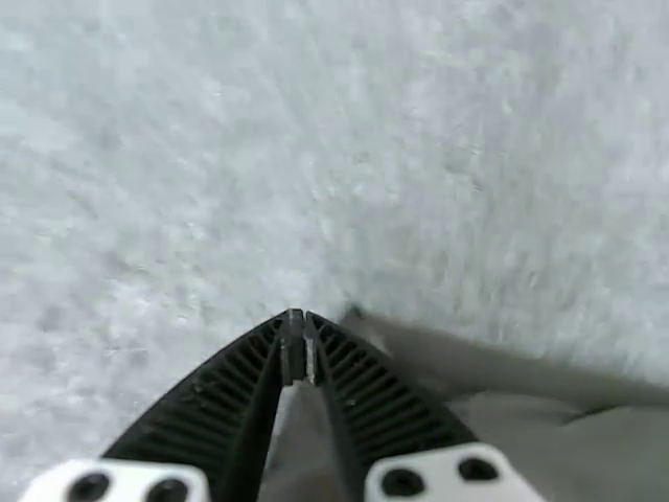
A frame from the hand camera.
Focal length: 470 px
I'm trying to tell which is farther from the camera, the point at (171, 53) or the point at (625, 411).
Farther: the point at (625, 411)
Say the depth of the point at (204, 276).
Depth: 0.155 m.
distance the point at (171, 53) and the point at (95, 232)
Approximately 0.059 m.
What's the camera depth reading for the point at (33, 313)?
I'd say 0.147 m.
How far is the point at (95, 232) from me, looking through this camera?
The depth is 0.147 m.
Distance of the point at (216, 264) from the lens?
I'd estimate 0.155 m.
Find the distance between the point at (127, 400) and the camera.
0.157 m, roughly.
